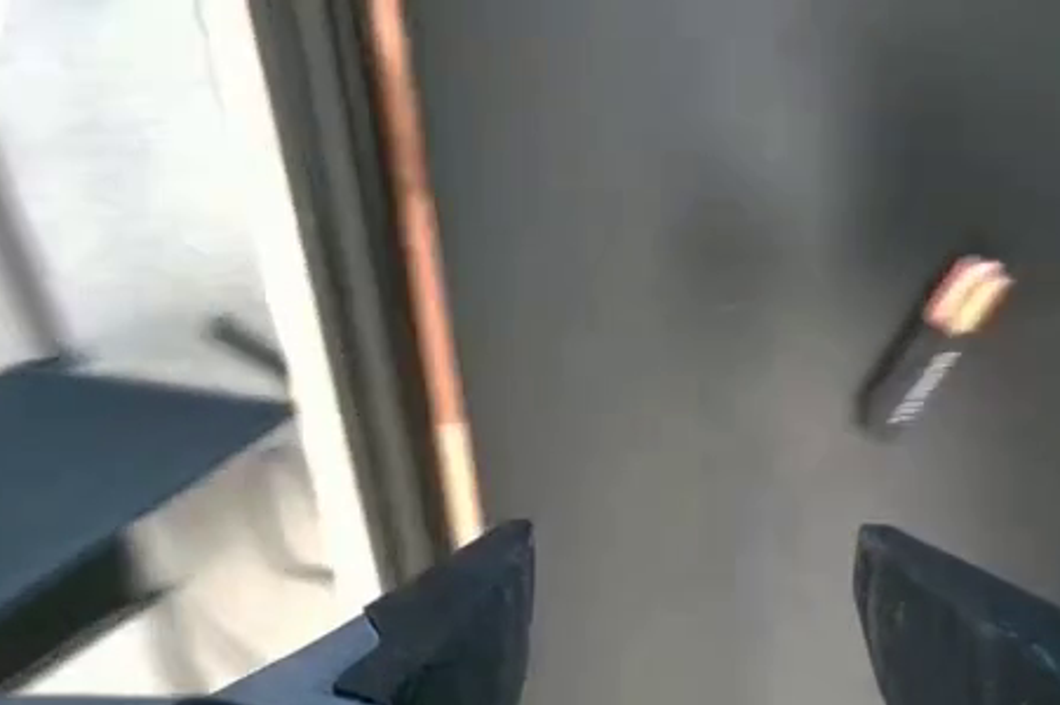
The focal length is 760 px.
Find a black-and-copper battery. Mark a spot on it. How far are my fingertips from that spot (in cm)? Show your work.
Where the fingertips would meet: at (701, 562), depth ≈ 11.0 cm
Black-and-copper battery: at (969, 290), depth ≈ 16.2 cm
Ahead = object depth − fingertip depth = 16.2 − 11.0 = 5.2 cm
Right of the fingertips ≈ 6.3 cm
Down from the fingertips ≈ -4.9 cm
Distance = √(ahead² + right² + down²) = √(5.2² + 6.3² + (-4.9)²) = 9.5 cm
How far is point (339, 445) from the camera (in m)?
0.21
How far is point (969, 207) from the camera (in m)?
0.16
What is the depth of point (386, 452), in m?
0.21
